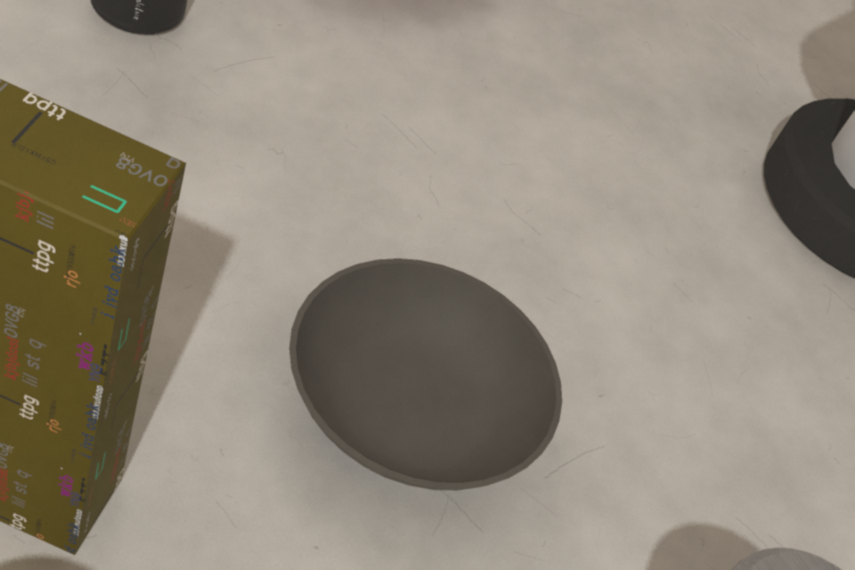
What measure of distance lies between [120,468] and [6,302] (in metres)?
0.129

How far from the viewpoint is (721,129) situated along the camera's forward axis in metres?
0.806

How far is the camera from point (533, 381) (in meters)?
0.594

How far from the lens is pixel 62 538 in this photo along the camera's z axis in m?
0.490

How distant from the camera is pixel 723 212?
29.62 inches

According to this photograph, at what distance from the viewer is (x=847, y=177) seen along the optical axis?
2.453ft

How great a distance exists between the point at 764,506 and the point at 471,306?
0.564 feet

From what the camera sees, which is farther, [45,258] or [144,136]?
[144,136]

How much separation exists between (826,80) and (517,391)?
0.415m

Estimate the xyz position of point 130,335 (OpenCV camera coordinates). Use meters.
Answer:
(-0.098, 0.017, 0.420)

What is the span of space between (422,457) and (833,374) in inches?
9.99

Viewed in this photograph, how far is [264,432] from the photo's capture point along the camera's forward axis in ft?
1.835

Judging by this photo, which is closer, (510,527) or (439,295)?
(510,527)

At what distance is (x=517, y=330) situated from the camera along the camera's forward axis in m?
0.605

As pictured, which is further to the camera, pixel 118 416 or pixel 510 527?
pixel 510 527

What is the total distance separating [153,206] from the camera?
37.4 centimetres

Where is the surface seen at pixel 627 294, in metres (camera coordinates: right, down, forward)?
(0.108, 0.005, 0.683)
